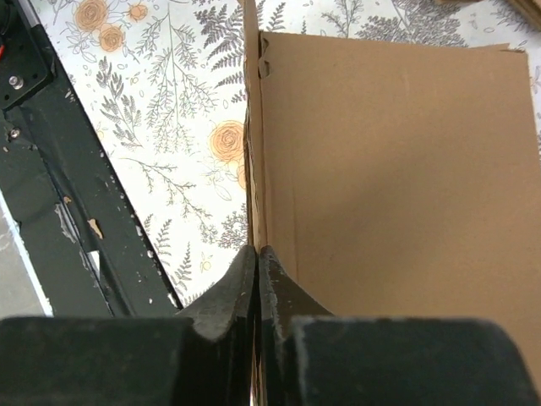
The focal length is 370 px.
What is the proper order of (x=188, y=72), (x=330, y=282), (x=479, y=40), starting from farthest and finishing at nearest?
1. (x=188, y=72)
2. (x=479, y=40)
3. (x=330, y=282)

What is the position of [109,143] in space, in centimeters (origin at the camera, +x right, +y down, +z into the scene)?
(-16.2, -6.0, 36.2)

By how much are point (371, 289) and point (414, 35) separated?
0.767 ft

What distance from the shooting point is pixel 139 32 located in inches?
14.55

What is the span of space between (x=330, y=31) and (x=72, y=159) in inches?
11.11

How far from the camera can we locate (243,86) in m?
0.341

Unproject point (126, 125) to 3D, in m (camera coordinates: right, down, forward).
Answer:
(-0.144, -0.077, 0.361)

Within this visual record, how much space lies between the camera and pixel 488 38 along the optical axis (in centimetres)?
30.7

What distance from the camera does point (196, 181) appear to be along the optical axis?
341mm

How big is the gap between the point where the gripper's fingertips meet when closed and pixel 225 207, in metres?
0.188

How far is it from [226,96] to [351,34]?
12.5 cm

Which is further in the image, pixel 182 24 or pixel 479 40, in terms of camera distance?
pixel 182 24

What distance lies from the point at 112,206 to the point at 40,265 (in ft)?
0.316

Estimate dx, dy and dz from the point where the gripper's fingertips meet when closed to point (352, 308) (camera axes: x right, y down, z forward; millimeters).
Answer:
(50, 38, 52)

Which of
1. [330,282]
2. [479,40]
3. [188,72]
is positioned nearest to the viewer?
[330,282]

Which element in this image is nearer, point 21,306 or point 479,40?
point 479,40

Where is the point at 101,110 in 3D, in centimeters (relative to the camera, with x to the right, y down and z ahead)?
(-17.2, -9.5, 36.8)

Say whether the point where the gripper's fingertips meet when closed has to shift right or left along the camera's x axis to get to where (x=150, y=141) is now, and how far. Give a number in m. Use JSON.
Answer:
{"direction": "left", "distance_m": 0.112}

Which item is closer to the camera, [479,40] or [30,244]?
[479,40]

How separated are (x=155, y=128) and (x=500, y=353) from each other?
1.179ft

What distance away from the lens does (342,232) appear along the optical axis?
20.5cm

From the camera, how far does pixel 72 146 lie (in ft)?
1.211

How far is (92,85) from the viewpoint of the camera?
0.373 m

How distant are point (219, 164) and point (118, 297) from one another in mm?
158

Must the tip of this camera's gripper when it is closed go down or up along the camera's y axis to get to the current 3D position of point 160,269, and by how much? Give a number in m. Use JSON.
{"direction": "down", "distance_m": 0.042}

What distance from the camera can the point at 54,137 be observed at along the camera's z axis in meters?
0.374

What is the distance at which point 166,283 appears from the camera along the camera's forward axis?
0.336 metres
